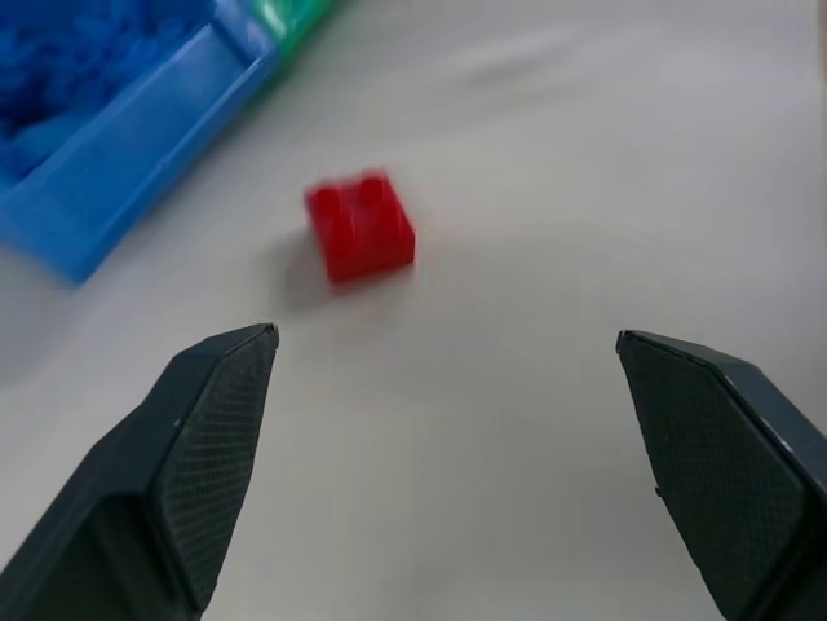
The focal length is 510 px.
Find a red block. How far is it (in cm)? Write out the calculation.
Location: (361, 227)
Endpoints: (317, 239), (406, 213)
Apparent size = sqrt((406 - 317)**2 + (239 - 213)**2) = 93 px
True size ~ 3.3 cm
Distance from the camera = focal length * true size / apparent size = 510 * 3.3 / 93 = 18.1 cm
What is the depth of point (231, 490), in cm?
7.6
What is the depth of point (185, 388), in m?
0.068
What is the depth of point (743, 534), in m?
0.065
